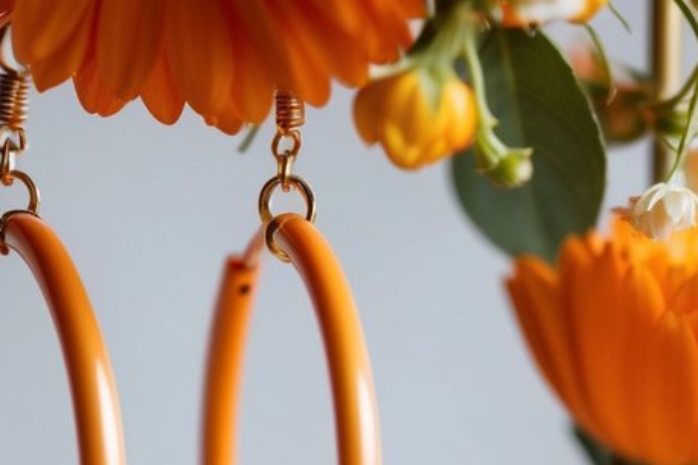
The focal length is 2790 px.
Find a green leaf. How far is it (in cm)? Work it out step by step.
Position in the image: (552, 142)
Edge pixels: (531, 34), (540, 256)
Size in the image = sqrt((540 - 531)**2 + (256 - 34)**2) = 222 px
Real size ~ 2.5 cm
Depth = focal length * real size / size in the image = 2790 * 2.5 / 222 = 31.4 cm
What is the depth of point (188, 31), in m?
0.27
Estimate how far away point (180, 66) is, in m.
0.27
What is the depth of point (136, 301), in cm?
43.1
